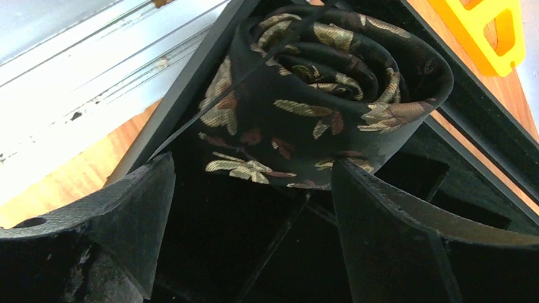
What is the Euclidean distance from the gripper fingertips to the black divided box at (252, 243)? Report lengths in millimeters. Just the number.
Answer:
65
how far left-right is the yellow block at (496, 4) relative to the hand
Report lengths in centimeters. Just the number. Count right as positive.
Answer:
20.6
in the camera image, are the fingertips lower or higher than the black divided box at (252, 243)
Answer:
higher
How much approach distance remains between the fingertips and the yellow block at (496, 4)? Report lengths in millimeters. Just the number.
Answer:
172
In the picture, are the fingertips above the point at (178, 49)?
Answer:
no
